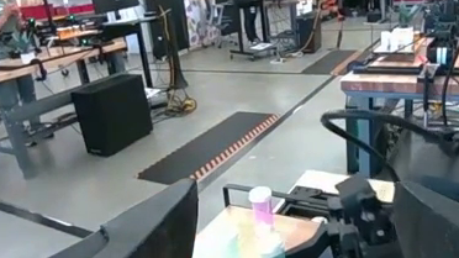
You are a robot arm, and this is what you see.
Prompt: Is the white cap near (260, 193) found on the right side of the jaws from the camera's view? Reply YES or NO.
Response: NO

Prompt: what depth is the white cap near (260, 193) at
Use m.
Response: 0.485 m

